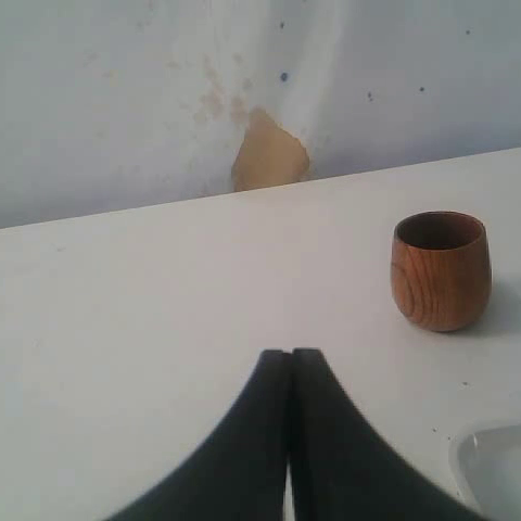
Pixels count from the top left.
Q1. Any tray in view? (Y/N)
A1. Y

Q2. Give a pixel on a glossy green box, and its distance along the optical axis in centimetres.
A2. I don't see any glossy green box in this image.

Q3. Where in the image do you see the wooden cup, and how far from the camera (in centimetres)?
A3. (441, 271), 38 cm

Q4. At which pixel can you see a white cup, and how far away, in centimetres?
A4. I don't see any white cup in this image.

